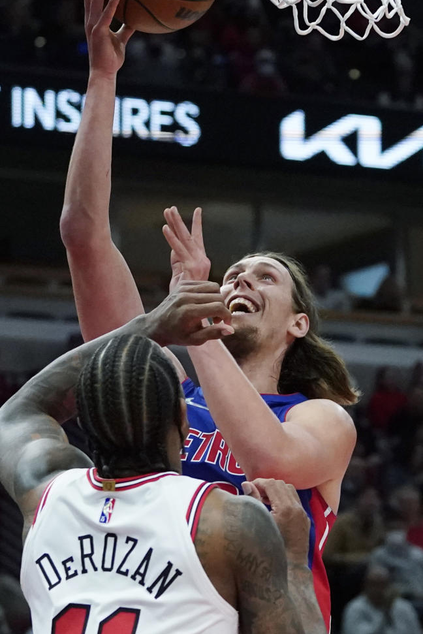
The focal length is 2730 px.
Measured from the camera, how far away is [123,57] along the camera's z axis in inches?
310

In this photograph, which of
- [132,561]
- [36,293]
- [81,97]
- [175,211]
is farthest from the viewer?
[36,293]

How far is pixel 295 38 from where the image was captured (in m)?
29.6

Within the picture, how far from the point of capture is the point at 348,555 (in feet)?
69.1

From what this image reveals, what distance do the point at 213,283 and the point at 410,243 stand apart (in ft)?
93.1

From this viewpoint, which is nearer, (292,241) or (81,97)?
(81,97)

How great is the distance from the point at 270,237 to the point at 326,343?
25.4 m

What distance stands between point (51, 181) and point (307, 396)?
23.9 metres

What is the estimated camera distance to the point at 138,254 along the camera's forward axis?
3246 cm

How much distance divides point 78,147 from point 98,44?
338 mm

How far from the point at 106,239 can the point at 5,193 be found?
928 inches

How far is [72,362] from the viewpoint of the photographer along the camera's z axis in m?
6.05

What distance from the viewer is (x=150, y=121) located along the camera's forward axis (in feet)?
80.8

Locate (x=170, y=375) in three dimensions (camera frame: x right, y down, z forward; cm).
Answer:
(-8, 11, 507)

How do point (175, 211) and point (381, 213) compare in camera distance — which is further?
point (381, 213)

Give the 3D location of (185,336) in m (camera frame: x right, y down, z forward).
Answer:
(-0.05, 0.04, 5.66)

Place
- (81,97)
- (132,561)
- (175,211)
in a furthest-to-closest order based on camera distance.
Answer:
(81,97), (175,211), (132,561)

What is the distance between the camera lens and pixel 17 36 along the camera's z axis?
2668 cm

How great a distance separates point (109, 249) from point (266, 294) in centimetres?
48

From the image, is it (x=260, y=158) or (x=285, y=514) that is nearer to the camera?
(x=285, y=514)

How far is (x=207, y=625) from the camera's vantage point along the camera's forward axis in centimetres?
486

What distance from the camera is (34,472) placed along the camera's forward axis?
215 inches

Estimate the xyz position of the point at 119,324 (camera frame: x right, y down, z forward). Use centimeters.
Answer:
(-26, 2, 766)
